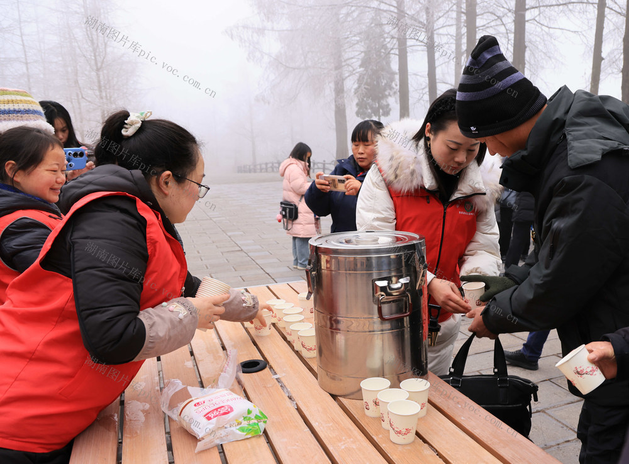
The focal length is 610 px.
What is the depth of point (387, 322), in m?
1.40
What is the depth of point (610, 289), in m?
1.29
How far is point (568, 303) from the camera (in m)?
1.31
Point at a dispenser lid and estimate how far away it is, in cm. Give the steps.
Position in the image: (367, 241)
Endpoints: (308, 243), (424, 240)
Size in pixels = √((424 - 308)² + (243 - 240)²) = 116 px
Real size ≈ 28.4 cm
Distance from the camera = focal length · real size / size in pixels = 610 · 28.4 / 116 = 149.3 cm
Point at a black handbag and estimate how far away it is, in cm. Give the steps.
Position in the image: (495, 389)
Endpoints: (454, 358), (531, 417)
Size in pixels = √((531 - 454)² + (417 - 358)²) = 97 px
Real size ≈ 25.9 cm
Distance from the camera = focal length · real size / size in pixels = 610 · 25.9 / 97 = 162.9 cm
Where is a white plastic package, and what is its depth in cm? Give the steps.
Position in the image: (213, 410)
Endpoints: (161, 396), (266, 422)
Size in pixels = √((266 - 161)² + (422 - 396)²) = 108 px
Real size ≈ 24.4 cm
Distance from the camera = focal length · real size / size in pixels = 610 · 24.4 / 108 = 137.8 cm
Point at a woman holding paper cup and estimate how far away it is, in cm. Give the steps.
Position in the image: (436, 207)
Endpoints: (431, 104), (446, 370)
Size in pixels = √((446 - 431)² + (370 - 104)²) = 266 px
Real size ≈ 80.8 cm
Distance from the camera = focal length · real size / size in pixels = 610 · 80.8 / 266 = 185.3 cm
